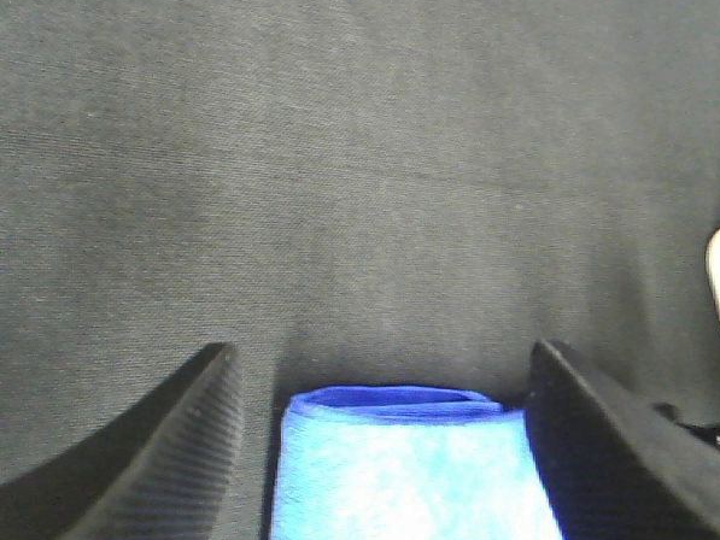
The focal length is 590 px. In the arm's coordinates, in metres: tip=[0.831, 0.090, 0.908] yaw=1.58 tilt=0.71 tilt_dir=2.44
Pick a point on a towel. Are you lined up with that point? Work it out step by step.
Towel: at (404, 464)
Where the gripper would land if lowered straight down: (187, 346)
Gap right in the image ≈ 0.087 m
Gap up in the image ≈ -0.051 m
Image right, in the arm's axes = (cos(yaw), sin(yaw)) = (cos(1.58), sin(1.58)) = (-0.009, 1.000)
Image up, in the arm's axes = (-sin(yaw), cos(yaw)) = (-1.000, -0.009)
Move = gap right · image right + gap up · image up = 0.087 · (-0.009, 1.000) + (-0.051) · (-1.000, -0.009) = (0.050, 0.087) m
Goal = tip + move = (0.831, 0.090) + (0.050, 0.087) = (0.881, 0.177) m
Length of the move = √(0.050² + 0.087²) = 0.100 m
Lined up (within 0.02 m)? 0.100 ≥ 0.02, so no
